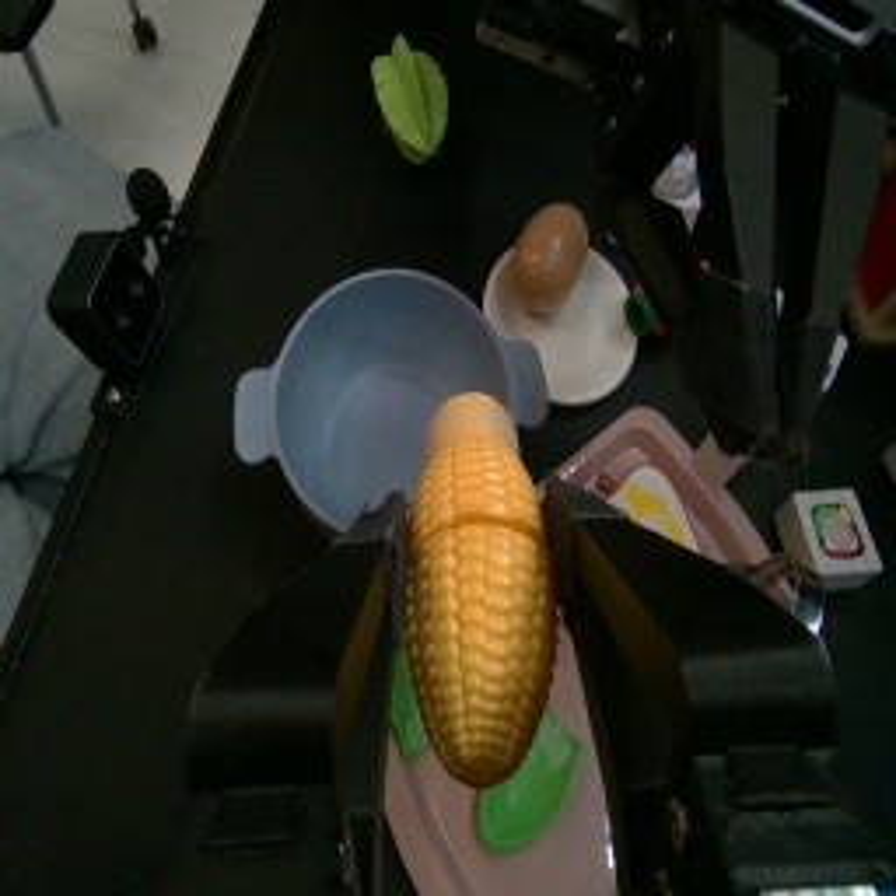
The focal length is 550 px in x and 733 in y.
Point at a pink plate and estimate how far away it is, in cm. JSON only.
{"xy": [687, 463], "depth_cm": 30.8}
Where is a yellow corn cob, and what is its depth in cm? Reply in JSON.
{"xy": [474, 561], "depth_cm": 11.7}
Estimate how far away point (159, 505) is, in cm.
30.3
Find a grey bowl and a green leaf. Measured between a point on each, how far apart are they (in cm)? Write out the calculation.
Grey bowl: at (379, 386), depth ≈ 32.5 cm
Green leaf: at (414, 99), depth ≈ 39.5 cm
Difference across the image ≈ 16.3 cm
Depth difference = 39.5 - 32.5 = 7.0 cm
Total distance = sqrt(difference across the image^2 + depth difference^2) = sqrt(16.3^2 + 7.0^2) = 17.7 cm
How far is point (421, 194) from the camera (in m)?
0.393
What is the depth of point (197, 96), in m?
1.613
